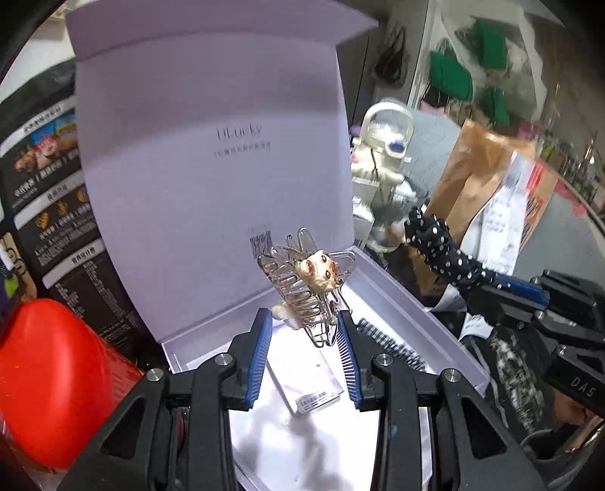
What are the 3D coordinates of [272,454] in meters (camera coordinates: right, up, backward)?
(-0.025, -0.173, -0.146)

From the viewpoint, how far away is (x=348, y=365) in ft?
0.28

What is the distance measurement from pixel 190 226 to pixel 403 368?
146mm

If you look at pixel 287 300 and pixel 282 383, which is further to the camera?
pixel 282 383

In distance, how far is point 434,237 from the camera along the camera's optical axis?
0.12 metres

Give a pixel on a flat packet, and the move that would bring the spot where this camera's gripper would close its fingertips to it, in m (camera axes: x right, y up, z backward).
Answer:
(306, 382), offset (0.005, -0.078, -0.056)

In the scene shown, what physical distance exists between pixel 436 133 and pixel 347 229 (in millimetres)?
563

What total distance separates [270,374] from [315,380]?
4.4cm

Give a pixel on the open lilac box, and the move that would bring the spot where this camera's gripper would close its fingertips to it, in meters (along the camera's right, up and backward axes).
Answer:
[427, 321], offset (0.130, -0.033, -0.076)

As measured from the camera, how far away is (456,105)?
1.34m

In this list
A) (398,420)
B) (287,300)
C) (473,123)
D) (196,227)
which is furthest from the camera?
(473,123)

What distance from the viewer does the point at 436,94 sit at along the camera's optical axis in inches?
49.04

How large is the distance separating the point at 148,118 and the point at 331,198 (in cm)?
16.8

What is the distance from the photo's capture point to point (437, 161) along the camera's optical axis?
0.53m

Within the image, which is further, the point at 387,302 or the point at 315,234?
the point at 387,302

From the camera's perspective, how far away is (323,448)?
154 mm

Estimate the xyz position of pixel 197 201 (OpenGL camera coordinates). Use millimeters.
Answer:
(-69, 36, -142)

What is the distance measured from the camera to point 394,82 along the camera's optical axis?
1.46 metres

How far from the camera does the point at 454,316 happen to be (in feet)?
0.89
